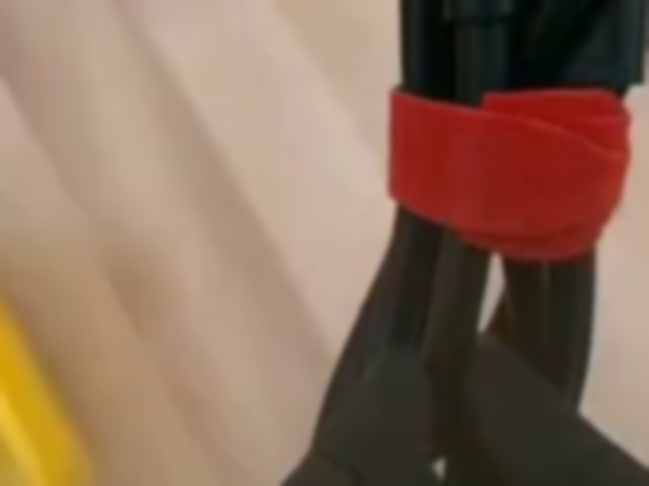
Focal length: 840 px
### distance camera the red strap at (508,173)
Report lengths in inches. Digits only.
3.9

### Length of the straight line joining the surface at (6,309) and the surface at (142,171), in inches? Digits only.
2.5

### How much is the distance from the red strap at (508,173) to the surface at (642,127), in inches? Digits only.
7.0

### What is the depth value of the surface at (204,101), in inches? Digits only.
11.0

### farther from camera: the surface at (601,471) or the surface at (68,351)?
surface at (68,351)

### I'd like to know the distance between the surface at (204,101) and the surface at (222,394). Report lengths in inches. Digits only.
3.8

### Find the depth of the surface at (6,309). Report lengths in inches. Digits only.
10.7

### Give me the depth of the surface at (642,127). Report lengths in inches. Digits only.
10.1

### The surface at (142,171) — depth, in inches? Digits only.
10.9

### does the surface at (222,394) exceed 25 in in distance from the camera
no

